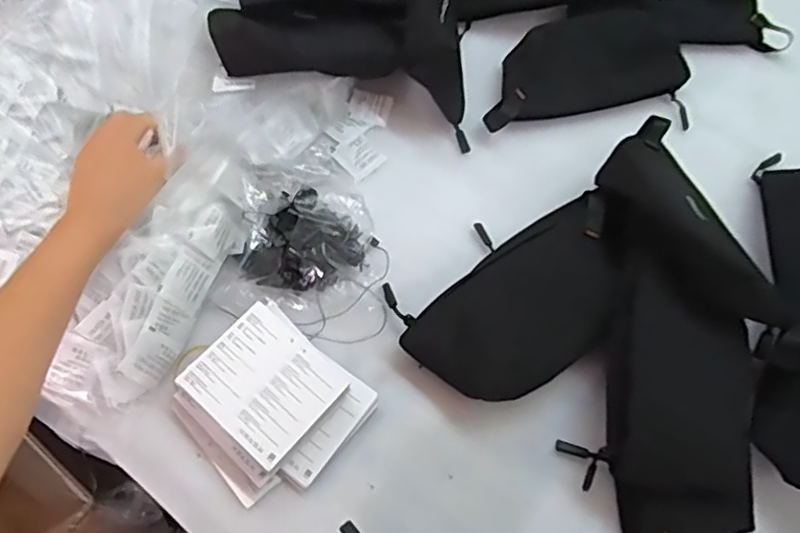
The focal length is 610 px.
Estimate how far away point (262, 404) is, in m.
0.457
